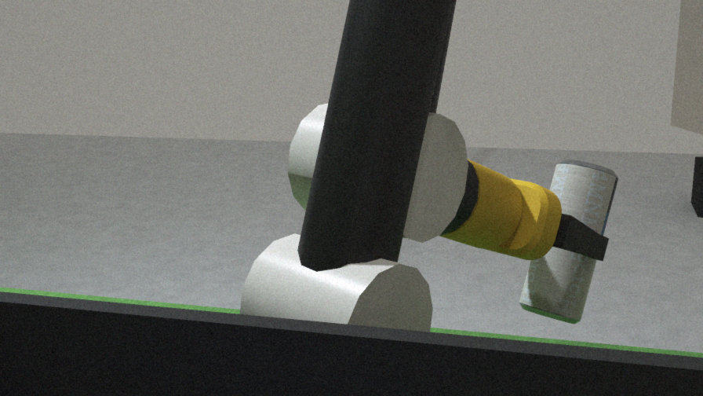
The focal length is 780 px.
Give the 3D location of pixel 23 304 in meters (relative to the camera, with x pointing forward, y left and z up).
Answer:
(0.415, 0.175, -0.057)

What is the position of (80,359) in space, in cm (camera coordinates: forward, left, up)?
(41.5, 14.5, -8.6)

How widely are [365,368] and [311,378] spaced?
0.093 ft

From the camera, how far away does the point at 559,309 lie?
0.644 metres

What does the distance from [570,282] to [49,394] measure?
0.412 metres

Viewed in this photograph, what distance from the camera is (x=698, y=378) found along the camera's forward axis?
12.88 inches

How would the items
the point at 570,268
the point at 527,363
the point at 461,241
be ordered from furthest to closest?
1. the point at 570,268
2. the point at 461,241
3. the point at 527,363

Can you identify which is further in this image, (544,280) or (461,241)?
(544,280)

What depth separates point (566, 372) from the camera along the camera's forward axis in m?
0.343

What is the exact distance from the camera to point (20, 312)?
1.368ft

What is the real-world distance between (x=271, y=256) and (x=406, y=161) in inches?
3.85

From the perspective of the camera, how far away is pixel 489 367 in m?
0.352

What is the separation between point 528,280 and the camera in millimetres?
666

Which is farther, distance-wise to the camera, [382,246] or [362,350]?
[382,246]

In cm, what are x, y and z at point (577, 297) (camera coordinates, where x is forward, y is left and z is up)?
(64.8, -18.9, -8.3)

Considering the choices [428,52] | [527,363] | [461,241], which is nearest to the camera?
[527,363]

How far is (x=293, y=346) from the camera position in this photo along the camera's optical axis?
37.7 cm

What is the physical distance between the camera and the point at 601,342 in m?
2.208

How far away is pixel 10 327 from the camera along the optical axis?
422mm

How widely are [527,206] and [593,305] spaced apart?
6.623 feet

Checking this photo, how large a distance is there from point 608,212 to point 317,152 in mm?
305

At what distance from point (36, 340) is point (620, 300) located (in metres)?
2.316

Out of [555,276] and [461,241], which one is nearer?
[461,241]
